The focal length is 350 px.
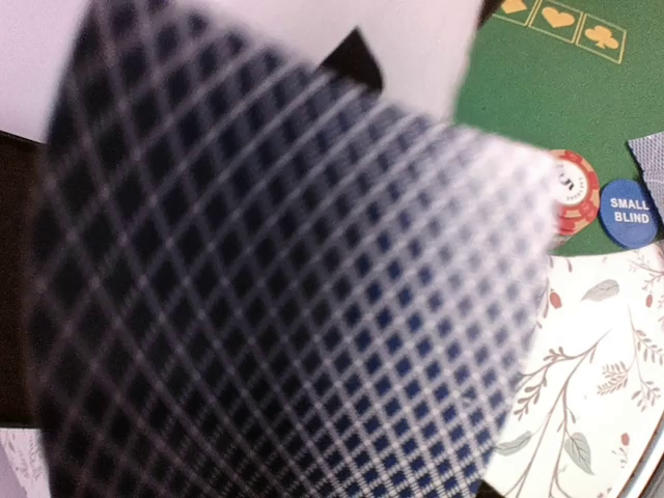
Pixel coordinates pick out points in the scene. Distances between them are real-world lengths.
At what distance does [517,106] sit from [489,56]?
5.5 cm

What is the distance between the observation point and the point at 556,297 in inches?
7.16

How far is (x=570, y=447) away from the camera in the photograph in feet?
0.50

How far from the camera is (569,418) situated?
0.518 ft

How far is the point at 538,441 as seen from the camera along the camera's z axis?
16.0cm

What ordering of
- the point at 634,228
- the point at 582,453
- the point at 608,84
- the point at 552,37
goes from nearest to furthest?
the point at 582,453 → the point at 634,228 → the point at 608,84 → the point at 552,37

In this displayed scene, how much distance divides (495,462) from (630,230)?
16.6 cm

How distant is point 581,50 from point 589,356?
242 millimetres

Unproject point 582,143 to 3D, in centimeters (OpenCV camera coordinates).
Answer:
(17.8, -7.1, 19.7)

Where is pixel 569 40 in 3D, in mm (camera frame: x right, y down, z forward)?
(206, -175, 220)

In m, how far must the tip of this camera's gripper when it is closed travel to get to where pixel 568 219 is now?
0.15

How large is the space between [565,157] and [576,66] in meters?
0.13

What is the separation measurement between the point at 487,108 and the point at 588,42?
133 mm

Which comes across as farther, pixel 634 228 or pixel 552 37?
pixel 552 37

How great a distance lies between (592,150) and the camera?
0.19m

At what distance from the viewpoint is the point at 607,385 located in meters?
0.15

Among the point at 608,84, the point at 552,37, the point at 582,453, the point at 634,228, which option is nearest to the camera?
the point at 582,453

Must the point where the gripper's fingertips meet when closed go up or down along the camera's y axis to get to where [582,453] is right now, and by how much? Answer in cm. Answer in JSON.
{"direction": "down", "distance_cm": 7.3}

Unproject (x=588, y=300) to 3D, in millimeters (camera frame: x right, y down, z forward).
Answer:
(158, 34, 174)

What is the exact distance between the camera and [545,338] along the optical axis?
17.8cm

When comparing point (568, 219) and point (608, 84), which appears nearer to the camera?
point (568, 219)

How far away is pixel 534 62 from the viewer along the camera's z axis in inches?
8.87

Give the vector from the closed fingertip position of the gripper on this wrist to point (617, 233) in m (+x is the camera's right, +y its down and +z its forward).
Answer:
(0.182, -0.058, 0.078)

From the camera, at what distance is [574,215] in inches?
5.92

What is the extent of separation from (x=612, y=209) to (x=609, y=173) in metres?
0.03

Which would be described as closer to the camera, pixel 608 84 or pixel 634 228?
pixel 634 228
